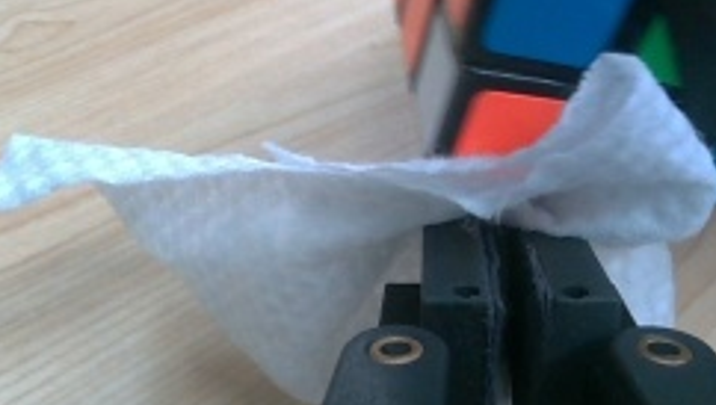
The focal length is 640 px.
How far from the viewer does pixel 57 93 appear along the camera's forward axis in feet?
0.599

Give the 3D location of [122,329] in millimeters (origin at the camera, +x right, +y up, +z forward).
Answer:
(-49, -27, 142)

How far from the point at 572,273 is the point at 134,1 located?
17.6 cm

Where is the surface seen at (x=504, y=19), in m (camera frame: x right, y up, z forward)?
(0.016, 0.020, 0.070)

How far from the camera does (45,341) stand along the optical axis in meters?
0.140

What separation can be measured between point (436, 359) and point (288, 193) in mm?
41

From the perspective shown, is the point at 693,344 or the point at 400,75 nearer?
the point at 693,344

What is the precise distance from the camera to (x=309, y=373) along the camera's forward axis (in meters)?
0.117

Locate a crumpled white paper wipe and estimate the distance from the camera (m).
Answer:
(294, 220), 0.100 m

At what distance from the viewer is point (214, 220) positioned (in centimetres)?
10.3

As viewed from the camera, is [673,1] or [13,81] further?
[13,81]

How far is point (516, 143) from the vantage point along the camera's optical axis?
0.080 meters

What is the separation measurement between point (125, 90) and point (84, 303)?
66 mm

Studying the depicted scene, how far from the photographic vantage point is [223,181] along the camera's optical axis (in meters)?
0.102

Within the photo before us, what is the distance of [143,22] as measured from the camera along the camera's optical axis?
203mm

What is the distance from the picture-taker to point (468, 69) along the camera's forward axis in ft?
0.246
